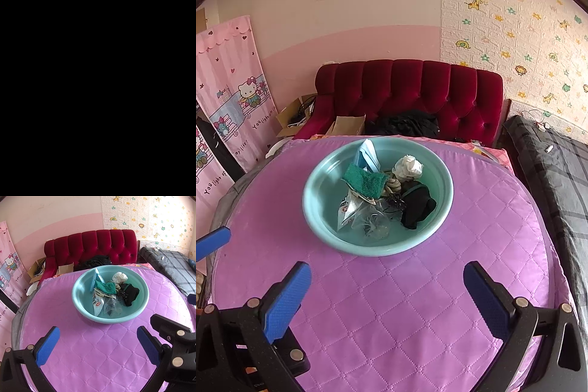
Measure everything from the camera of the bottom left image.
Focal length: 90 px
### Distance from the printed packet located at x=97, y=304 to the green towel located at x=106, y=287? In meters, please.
0.068 m

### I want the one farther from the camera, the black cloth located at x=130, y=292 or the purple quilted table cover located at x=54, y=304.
The purple quilted table cover

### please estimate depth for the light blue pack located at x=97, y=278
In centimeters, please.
35.7 cm

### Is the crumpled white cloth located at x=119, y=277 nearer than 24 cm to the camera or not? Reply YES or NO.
NO

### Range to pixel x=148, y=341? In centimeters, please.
7.5 cm

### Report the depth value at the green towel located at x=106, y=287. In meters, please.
0.319 m

